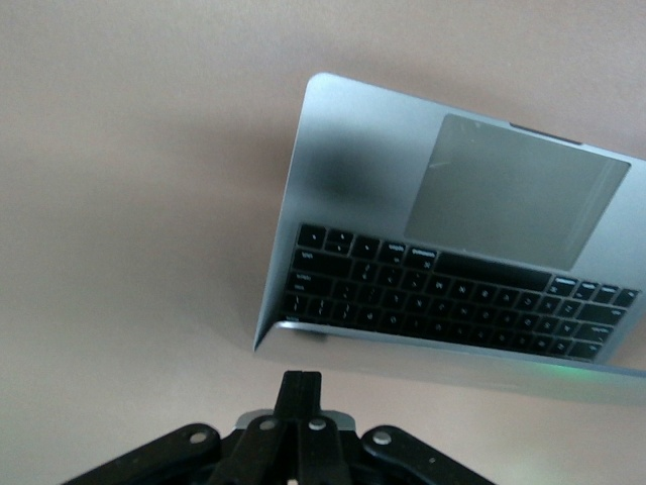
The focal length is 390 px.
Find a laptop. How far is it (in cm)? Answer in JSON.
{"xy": [440, 226], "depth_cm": 26.9}
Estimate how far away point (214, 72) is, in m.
0.223
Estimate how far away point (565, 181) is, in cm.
26.1
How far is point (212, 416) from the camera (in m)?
0.341
